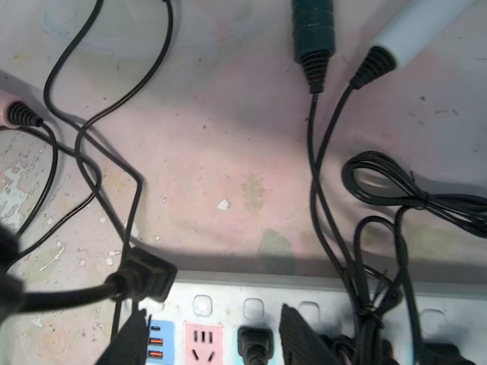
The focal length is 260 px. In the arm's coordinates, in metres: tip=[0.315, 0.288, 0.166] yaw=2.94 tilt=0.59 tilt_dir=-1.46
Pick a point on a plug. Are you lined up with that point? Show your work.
Plug: pixel (254, 339)
Going straight down, the gripper lands at: (239, 246)
Gap right in the picture ≈ 0.014 m
Gap up in the picture ≈ -0.057 m
Picture right, in the arm's axes = (cos(yaw), sin(yaw)) = (cos(2.94), sin(2.94)) = (-0.980, 0.200)
Picture up, in the arm's axes = (-sin(yaw), cos(yaw)) = (-0.200, -0.980)
Move = gap right · picture right + gap up · picture up = 0.014 · (-0.980, 0.200) + (-0.057) · (-0.200, -0.980) = (-0.002, 0.059) m
Goal = tip + move = (0.315, 0.288) + (-0.002, 0.059) = (0.313, 0.347) m
Length of the move = √((-0.002)² + 0.059²) = 0.059 m
Lined up (within 0.02 m)? 0.059 ≥ 0.02, so no
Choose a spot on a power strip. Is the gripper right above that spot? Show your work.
Power strip: pixel (213, 303)
Going straight down, the gripper lands at: (239, 246)
Gap right in the picture ≈ -0.019 m
Gap up in the picture ≈ -0.040 m
Picture right, in the arm's axes = (cos(yaw), sin(yaw)) = (cos(2.94), sin(2.94)) = (-0.980, 0.200)
Picture up, in the arm's axes = (-sin(yaw), cos(yaw)) = (-0.200, -0.980)
Move = gap right · picture right + gap up · picture up = -0.019 · (-0.980, 0.200) + (-0.040) · (-0.200, -0.980) = (0.027, 0.035) m
Goal = tip + move = (0.315, 0.288) + (0.027, 0.035) = (0.342, 0.323) m
Length of the move = √(0.027² + 0.035²) = 0.044 m
Lined up (within 0.02 m)? 0.044 ≥ 0.02, so no
